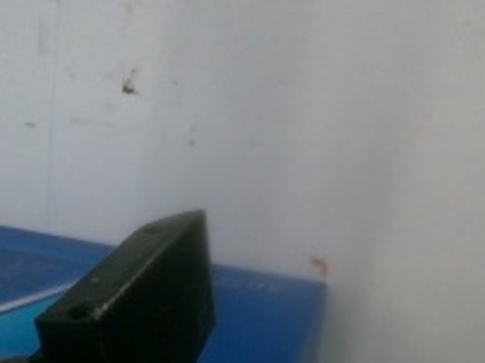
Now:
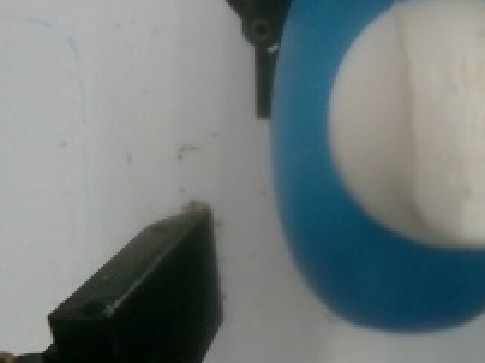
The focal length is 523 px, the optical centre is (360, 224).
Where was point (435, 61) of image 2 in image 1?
moved
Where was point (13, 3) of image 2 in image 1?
out of view
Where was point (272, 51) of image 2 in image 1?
moved
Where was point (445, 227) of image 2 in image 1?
moved
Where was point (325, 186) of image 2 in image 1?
moved
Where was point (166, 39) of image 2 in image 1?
out of view
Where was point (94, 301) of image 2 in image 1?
on the gripper
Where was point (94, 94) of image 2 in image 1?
out of view
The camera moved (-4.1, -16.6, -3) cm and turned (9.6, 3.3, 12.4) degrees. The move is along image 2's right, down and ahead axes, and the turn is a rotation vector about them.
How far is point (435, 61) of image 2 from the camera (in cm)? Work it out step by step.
Match in image 1: it moved, so can't triangulate
Depth by eye ≈ 7.4 cm
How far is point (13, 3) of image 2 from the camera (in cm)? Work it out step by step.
Match in image 1: out of view, so can't triangulate
Depth by eye ≈ 30.3 cm
